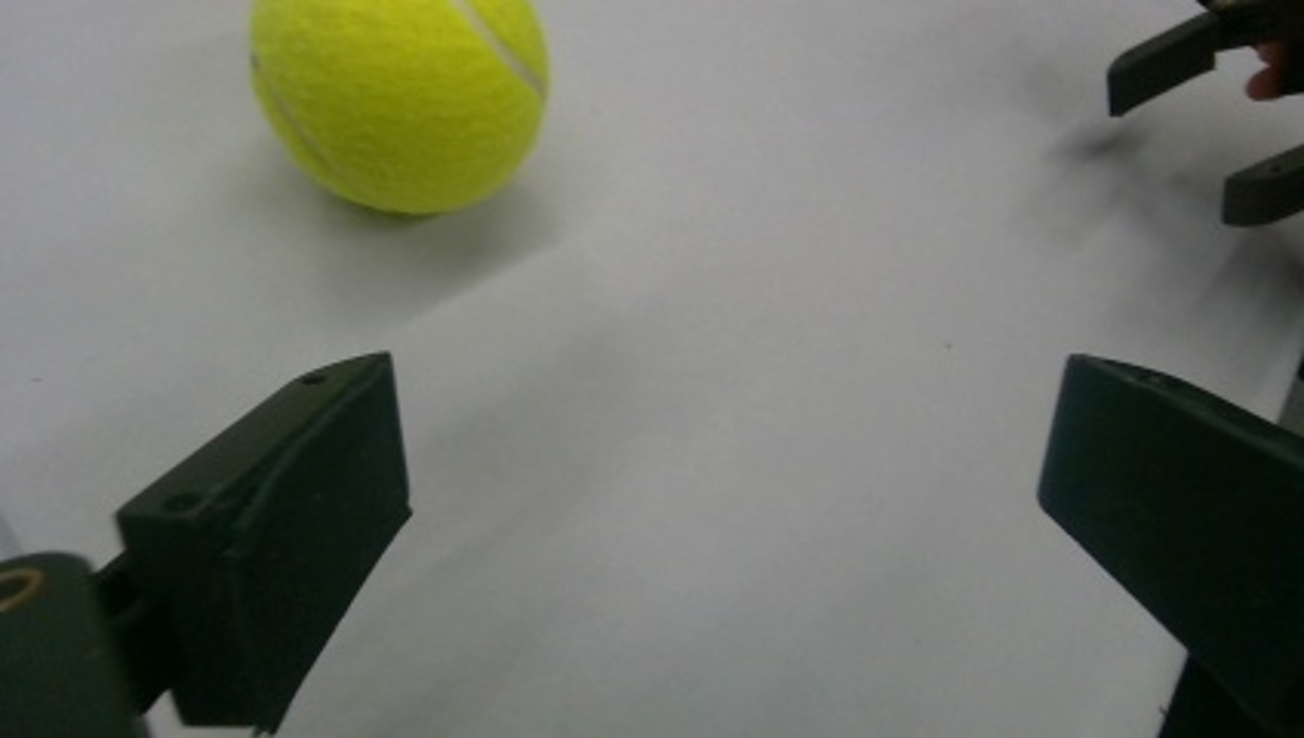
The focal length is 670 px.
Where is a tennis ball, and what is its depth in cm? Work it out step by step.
Position in the image: (401, 84)
Opposite edges: (262, 107), (542, 107)
Apparent size = 542 − 262 = 280 px
Actual size ≈ 6.0 cm
Distance from the camera = focal length × actual size ÷ apparent size = 670 × 6.0 ÷ 280 = 14.4 cm
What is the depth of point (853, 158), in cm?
24.8
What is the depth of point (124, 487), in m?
0.14
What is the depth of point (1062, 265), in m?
0.26
